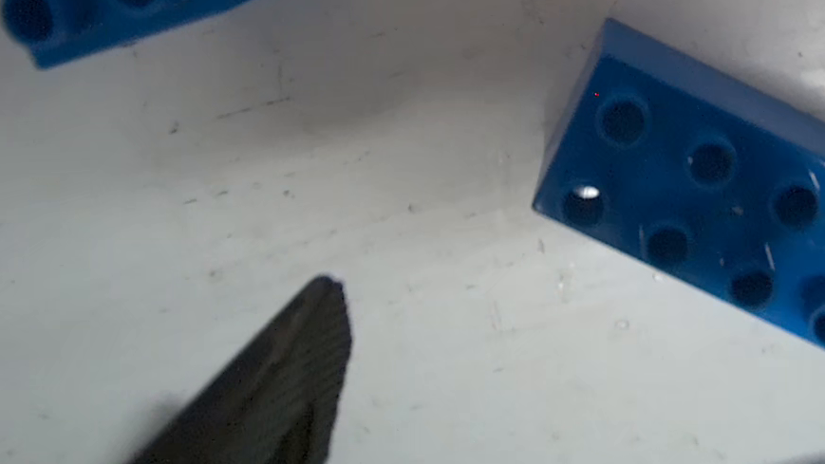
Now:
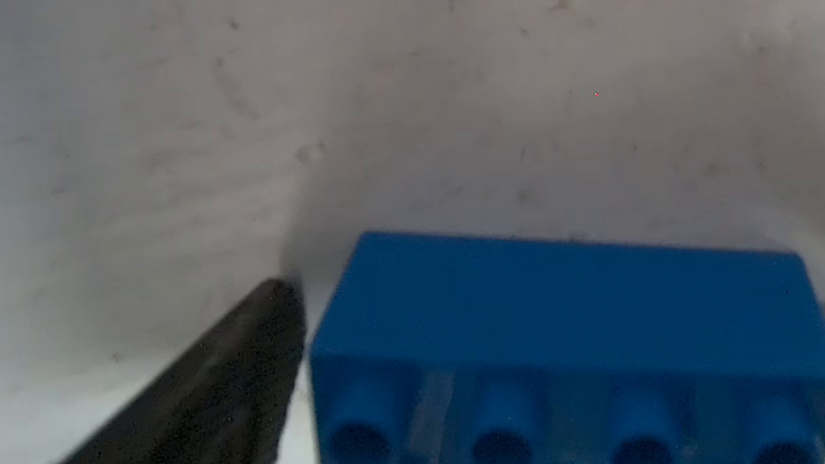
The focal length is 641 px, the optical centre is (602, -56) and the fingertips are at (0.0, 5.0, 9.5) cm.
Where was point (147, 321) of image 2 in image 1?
[439, 178]
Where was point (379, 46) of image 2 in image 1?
out of view
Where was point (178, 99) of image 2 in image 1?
[491, 8]
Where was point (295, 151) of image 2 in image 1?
[563, 49]
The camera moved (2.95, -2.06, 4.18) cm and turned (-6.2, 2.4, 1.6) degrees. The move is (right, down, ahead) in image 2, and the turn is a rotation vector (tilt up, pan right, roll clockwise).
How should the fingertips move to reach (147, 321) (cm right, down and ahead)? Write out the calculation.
Same point in image 1: (439, 178)
Lens distortion: small
Corrected for the turn = (439, 178) rotated by (6.2, -2.4, -1.6) degrees = (422, 109)
Shift in x = 422 - 147 = 275 px
Pixels from centre = 422 - 602 = -180 px
Depth = (focal length · move right - pixels from centre · move ahead) / shift = (641 · 2.95 - (-180) · 4.18) / 275 = (1890.95 - (-752.4)) / 275 = 2643.35 / 275 = 9.6 cm
Right of the camera ≈ -6.8 cm
Down from the camera ≈ 5.3 cm
Offset = (right, down, depth) - fingertips = (-6.8, 5.3, 9.6) - (0.0, 5.0, 9.5) = (-6.8, 0.3, 0.1) cm
If I closed now, would that point be between the fingertips? no
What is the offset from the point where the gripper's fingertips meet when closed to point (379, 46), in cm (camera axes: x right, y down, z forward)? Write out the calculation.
Same point in image 1: out of view, so can't triangulate
Depth ≈ 8.4 cm
Right of the camera = (x - centre x) · depth / focal length = (379 - 602) · 8.4 / 641 = -2.9 cm
Down from the camera = (y - centre y) · depth / focal length = (46 - (-56)) · 8.4 / 641 = 1.3 cm
Offset = (right, down, depth) - fingertips = (-2.9, 1.3, 8.4) - (0.0, 5.0, 9.5) = (-2.9, -3.7, -1.1) cm
If I closed now, would that point be between the fingertips? no
